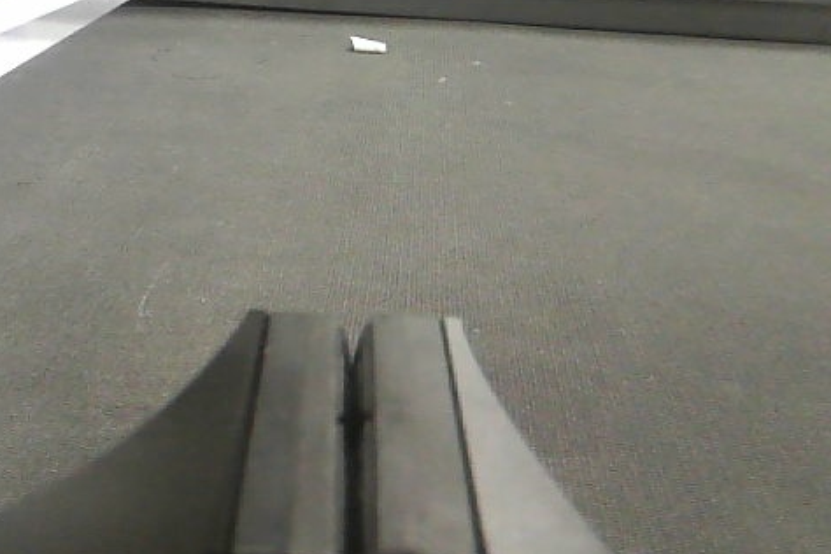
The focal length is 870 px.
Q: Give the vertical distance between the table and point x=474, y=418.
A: around 14.9 cm
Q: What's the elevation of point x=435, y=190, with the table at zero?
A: around 0.0 cm
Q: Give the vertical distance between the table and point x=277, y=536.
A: around 15.2 cm
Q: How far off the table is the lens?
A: around 20.8 cm
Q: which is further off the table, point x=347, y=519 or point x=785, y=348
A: point x=347, y=519
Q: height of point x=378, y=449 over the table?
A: around 15.0 cm
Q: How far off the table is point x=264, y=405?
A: around 15.0 cm
